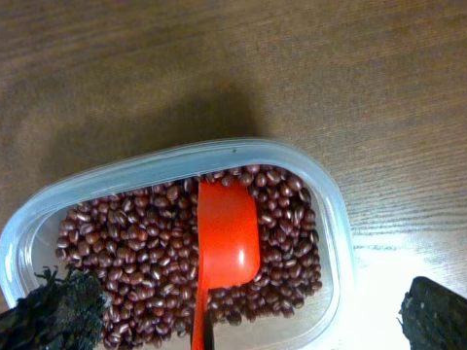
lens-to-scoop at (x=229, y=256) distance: 14.8 centimetres.
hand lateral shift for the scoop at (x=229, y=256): Left by 1.4 centimetres.
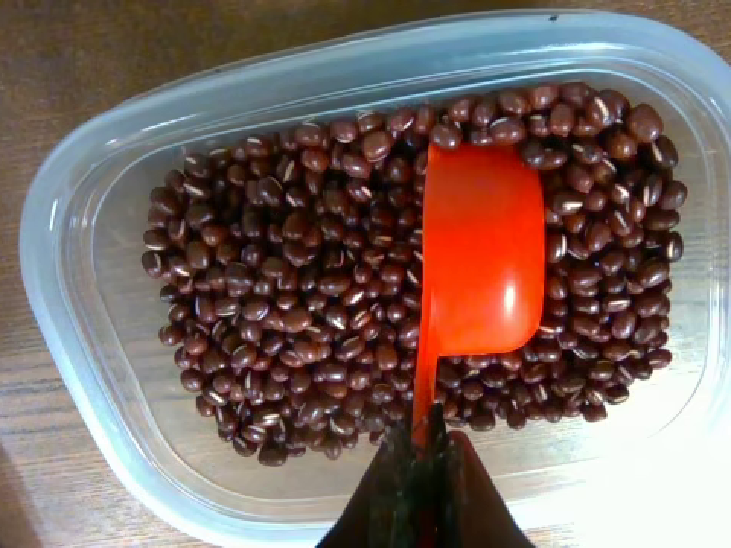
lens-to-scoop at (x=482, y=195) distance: 11.6 centimetres.
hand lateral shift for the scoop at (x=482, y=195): Right by 1.1 centimetres.
